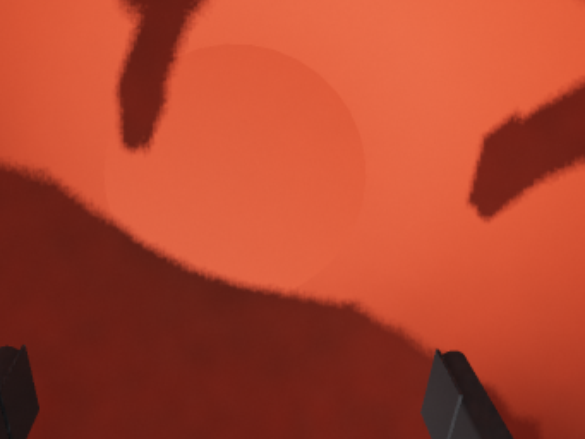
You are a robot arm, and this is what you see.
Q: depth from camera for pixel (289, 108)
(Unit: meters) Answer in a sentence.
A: The depth of pixel (289, 108) is 0.14 meters.
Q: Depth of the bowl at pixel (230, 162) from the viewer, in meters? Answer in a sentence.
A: Measured from the camera, the bowl at pixel (230, 162) is 0.15 meters away.
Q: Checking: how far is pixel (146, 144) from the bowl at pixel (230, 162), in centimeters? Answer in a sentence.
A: The vector from pixel (146, 144) to the bowl at pixel (230, 162) has a length of 2 centimeters.
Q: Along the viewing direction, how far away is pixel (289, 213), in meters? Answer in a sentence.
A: The depth of pixel (289, 213) is 0.15 meters.
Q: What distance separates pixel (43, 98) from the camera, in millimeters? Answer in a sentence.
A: Relative to the camera, pixel (43, 98) sits at a depth of 132 millimeters.
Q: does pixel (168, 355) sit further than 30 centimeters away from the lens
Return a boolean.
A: false
